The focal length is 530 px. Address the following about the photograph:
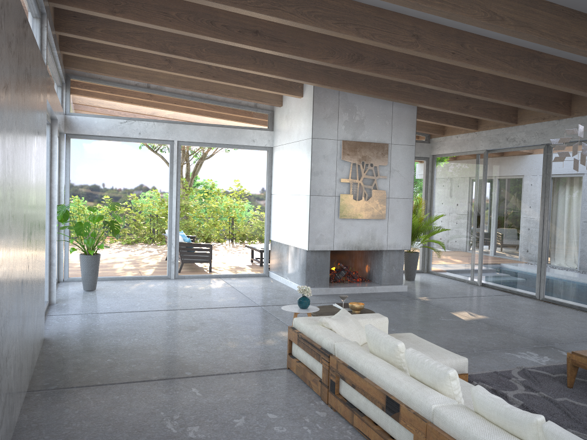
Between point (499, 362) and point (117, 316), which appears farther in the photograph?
point (117, 316)

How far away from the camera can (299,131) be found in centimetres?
960

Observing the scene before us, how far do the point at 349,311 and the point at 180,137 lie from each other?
584 cm

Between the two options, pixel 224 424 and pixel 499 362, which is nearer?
pixel 224 424

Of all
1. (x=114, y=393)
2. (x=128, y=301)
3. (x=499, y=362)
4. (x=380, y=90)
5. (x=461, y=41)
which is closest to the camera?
(x=114, y=393)

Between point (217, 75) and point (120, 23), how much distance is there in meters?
1.95

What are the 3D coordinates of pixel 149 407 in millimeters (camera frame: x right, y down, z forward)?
(-1128, 1474, 4198)

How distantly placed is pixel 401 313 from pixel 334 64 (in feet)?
12.2

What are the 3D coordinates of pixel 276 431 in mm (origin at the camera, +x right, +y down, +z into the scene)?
(-119, 1523, 3849)

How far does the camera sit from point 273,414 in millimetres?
4141

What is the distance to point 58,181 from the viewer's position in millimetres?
9551

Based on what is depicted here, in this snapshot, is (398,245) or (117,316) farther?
(398,245)

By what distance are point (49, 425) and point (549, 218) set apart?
836cm

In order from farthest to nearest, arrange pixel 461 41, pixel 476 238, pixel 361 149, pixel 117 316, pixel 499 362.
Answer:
pixel 476 238 > pixel 361 149 > pixel 117 316 > pixel 461 41 > pixel 499 362

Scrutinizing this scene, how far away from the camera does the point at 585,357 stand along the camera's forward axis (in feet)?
15.6

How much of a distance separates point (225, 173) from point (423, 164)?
468cm

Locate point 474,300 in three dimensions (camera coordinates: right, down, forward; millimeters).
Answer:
(3118, 1385, 9175)

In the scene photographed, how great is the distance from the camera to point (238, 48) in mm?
7902

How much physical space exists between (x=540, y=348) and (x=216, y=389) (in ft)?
12.9

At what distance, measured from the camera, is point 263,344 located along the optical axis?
607 centimetres

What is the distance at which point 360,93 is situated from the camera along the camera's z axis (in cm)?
865

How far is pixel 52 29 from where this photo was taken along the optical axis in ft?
21.7

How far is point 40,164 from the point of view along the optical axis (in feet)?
17.5
